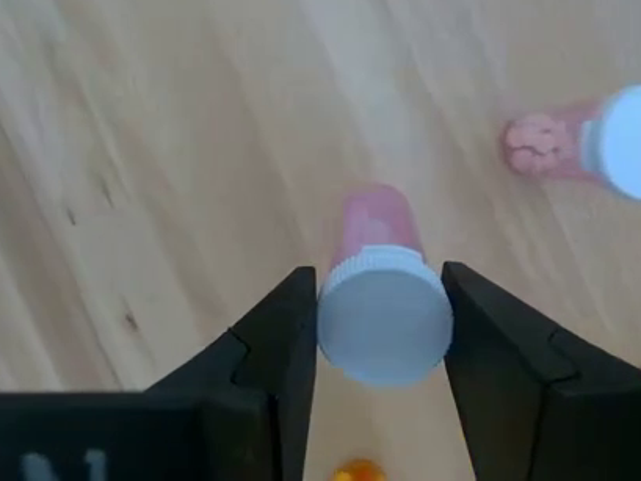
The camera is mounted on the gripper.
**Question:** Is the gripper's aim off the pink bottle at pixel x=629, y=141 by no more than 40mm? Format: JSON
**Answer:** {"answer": false}

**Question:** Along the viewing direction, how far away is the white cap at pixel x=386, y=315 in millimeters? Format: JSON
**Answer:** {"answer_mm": 91}

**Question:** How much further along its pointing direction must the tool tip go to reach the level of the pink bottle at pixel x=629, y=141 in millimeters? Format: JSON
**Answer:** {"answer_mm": 14}

